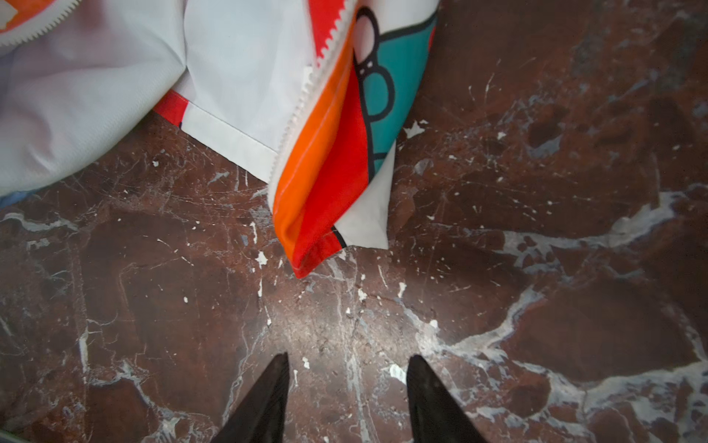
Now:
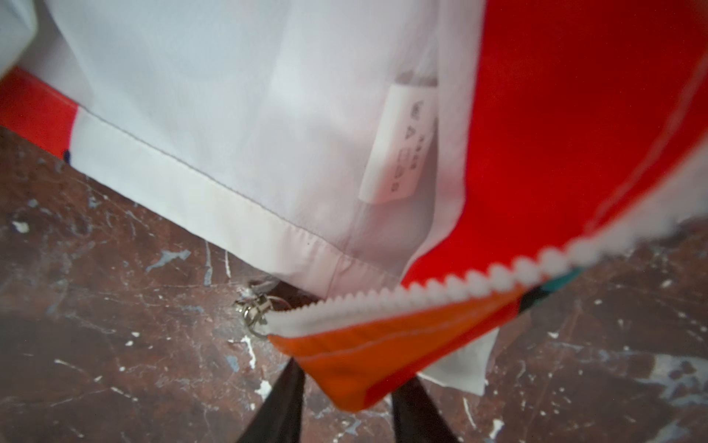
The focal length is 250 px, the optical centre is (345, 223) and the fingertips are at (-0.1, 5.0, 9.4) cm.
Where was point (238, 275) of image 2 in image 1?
[251, 185]
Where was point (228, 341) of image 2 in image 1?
[243, 225]
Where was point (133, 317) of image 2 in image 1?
[198, 211]
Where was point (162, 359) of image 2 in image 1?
[209, 238]
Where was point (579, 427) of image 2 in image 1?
[459, 289]
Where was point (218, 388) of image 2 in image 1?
[235, 257]
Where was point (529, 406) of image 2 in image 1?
[422, 272]
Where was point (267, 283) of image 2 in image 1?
[265, 189]
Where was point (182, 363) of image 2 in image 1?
[218, 240]
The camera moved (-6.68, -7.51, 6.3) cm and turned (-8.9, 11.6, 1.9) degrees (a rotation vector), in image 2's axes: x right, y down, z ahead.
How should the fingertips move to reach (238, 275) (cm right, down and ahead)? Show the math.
In image 1: (251, 185)
Lens distortion: small
With the camera's turn undone = (251, 185) rotated by (8.9, -11.6, -1.9) degrees = (180, 142)
Parallax in y = 142 - 275 = -133 px
Pixels from centre = 142 - 223 = -81 px
Depth = (focal length * move down - pixels from centre * move ahead) / parallax = (250 * (-7.51) - (-81) * 6.3) / (-133) = (-1877.5 - (-510.3)) / (-133) = -1367.2 / (-133) = 10.3 cm
Right of the camera = (x - centre x) * depth / focal length = (238 - 345) * 10.3 / 250 = -4.4 cm
Down from the camera = (y - centre y) * depth / focal length = (275 - 223) * 10.3 / 250 = 2.1 cm
Offset = (right, down, depth) - fingertips = (-4.4, 2.1, 10.3) - (-0.1, 5.0, 9.4) = (-4.3, -2.9, 0.9) cm
Between the fingers? no
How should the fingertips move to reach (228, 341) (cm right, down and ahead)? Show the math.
In image 1: (243, 225)
Lens distortion: small
With the camera's turn undone = (243, 225) rotated by (8.9, -11.6, -1.9) degrees = (176, 188)
Parallax in y = 188 - 341 = -153 px
Pixels from centre = 188 - 223 = -35 px
Depth = (focal length * move down - pixels from centre * move ahead) / parallax = (250 * (-7.51) - (-35) * 6.3) / (-153) = (-1877.5 - (-220.5)) / (-153) = -1657 / (-153) = 10.8 cm
Right of the camera ≈ -5.0 cm
Down from the camera ≈ 4.8 cm
Offset = (right, down, depth) - fingertips = (-5.0, 4.8, 10.8) - (-0.1, 5.0, 9.4) = (-4.9, -0.2, 1.4) cm
Between the fingers? maybe
